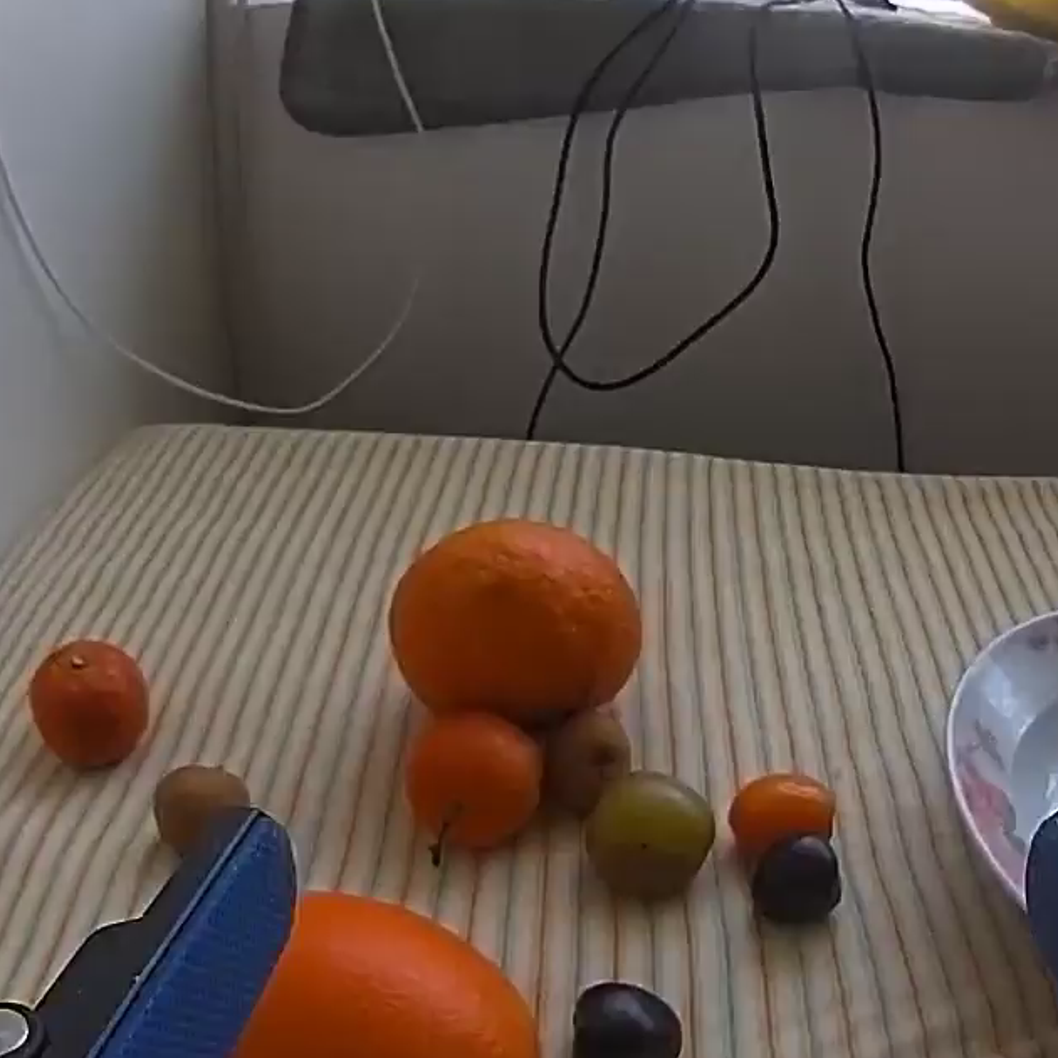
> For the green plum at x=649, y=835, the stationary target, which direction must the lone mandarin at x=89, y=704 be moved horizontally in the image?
Right.
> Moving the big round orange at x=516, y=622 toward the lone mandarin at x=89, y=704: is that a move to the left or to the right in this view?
Left.
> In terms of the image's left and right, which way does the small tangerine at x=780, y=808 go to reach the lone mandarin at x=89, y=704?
Left.
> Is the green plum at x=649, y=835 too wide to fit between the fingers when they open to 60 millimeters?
No.
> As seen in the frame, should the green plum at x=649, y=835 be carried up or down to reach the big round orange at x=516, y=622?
Up.
